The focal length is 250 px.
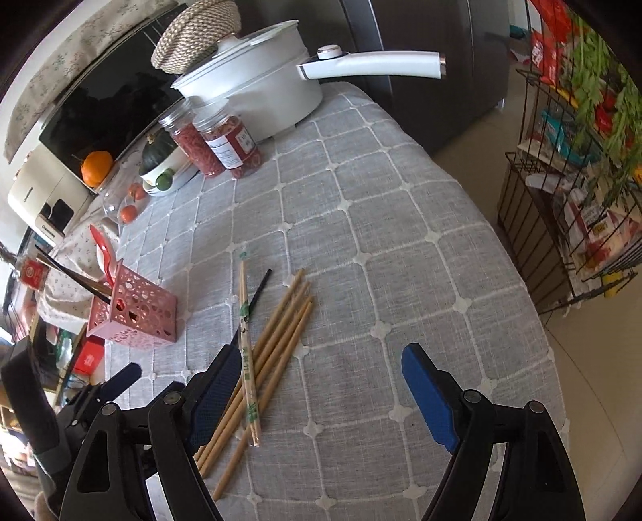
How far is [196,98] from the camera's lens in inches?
9.97

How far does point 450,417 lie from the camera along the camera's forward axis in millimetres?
64

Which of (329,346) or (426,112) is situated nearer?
(329,346)

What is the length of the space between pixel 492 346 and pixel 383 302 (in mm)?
100

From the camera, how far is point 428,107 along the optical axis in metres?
0.45

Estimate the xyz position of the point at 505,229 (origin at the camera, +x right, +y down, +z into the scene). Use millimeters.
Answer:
(422, -121, 447)

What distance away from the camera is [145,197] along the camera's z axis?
0.44 metres

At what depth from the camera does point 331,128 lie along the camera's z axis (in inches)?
12.63

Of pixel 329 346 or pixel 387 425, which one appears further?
pixel 329 346

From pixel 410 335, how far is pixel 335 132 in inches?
11.65

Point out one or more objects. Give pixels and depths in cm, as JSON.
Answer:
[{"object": "white pot", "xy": [257, 92], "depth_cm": 26.3}, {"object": "bowl", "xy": [165, 166], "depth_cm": 32.8}, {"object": "pink perforated basket", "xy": [134, 310], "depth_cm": 20.8}]

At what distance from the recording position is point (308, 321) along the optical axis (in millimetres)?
218

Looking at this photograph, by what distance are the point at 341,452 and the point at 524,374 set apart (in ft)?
0.52

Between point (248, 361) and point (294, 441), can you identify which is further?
point (248, 361)

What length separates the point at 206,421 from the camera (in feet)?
0.23

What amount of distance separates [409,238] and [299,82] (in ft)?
0.96

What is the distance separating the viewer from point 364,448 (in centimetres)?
15.8

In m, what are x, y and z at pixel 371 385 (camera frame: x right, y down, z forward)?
(0.038, 0.081, 0.178)
